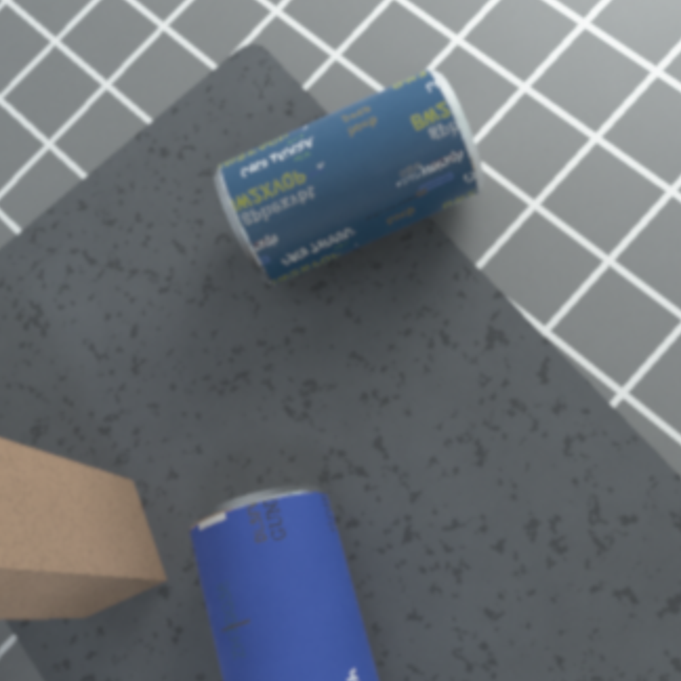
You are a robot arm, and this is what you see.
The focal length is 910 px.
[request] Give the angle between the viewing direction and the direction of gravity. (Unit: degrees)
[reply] 20°
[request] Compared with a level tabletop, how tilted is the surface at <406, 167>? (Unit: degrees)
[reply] 39°
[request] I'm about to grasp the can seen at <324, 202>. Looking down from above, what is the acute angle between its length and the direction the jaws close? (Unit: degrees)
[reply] 24°
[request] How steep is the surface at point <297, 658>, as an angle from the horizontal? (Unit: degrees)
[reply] 15°
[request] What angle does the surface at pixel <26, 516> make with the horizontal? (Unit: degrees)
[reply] 90°
